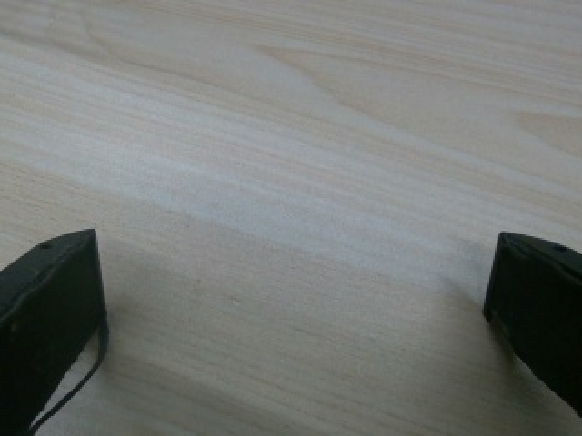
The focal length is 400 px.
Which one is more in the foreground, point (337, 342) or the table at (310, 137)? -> point (337, 342)
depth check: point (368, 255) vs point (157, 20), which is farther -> point (157, 20)
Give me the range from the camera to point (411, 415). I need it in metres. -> 0.091
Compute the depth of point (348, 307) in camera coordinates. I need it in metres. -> 0.101
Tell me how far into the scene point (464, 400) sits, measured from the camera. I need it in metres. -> 0.093
